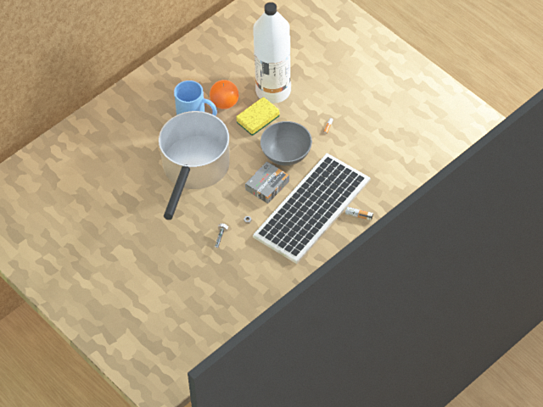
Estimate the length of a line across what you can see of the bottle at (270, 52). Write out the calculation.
True span: about 8.5 cm
Edge pixels: (255, 53), (289, 51)
Apparent span = sqrt((289 - 255)^2 + (53 - 51)^2) = 34 px
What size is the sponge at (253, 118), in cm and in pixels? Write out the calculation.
True span: about 9.8 cm
Edge pixels: (242, 127), (272, 105)
Apparent span = sqrt((272 - 242)^2 + (127 - 105)^2) = 37 px
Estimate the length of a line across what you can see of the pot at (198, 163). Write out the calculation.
True span: about 16.0 cm
Edge pixels: (163, 166), (229, 162)
Apparent span = sqrt((229 - 163)^2 + (166 - 162)^2) = 66 px
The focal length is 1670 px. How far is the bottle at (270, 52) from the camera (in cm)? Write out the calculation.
Distance = focal length * true span / apparent span = 1670 * 8.5 / 34 = 417.5 cm
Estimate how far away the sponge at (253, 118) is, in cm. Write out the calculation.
Distance = focal length * true span / apparent span = 1670 * 9.8 / 37 = 442.3 cm
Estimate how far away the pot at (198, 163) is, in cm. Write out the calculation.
Distance = focal length * true span / apparent span = 1670 * 16.0 / 66 = 404.8 cm
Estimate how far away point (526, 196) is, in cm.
392.2
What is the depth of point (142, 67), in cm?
428.4
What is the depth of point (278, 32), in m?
4.011
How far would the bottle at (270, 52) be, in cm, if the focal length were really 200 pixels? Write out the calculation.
Distance = focal length * true span / apparent span = 200 * 8.5 / 34 = 50.0 cm
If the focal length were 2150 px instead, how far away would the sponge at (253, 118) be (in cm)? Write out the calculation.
Distance = focal length * true span / apparent span = 2150 * 9.8 / 37 = 569.5 cm
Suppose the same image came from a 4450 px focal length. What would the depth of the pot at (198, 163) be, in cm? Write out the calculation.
Distance = focal length * true span / apparent span = 4450 * 16.0 / 66 = 1078.8 cm
